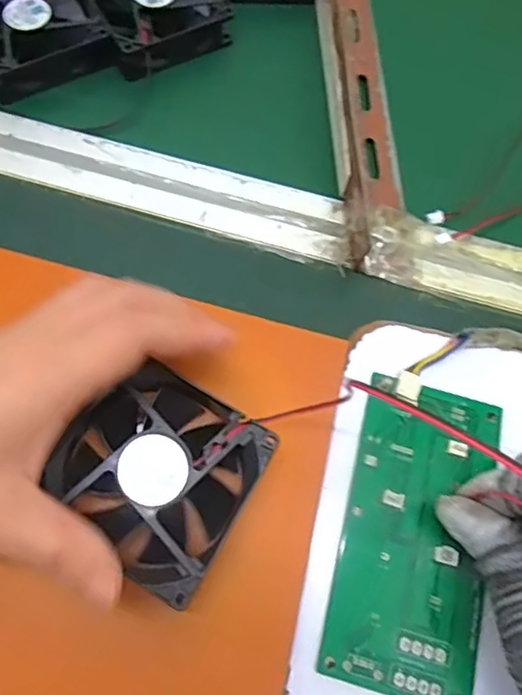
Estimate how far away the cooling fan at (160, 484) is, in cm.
26.4
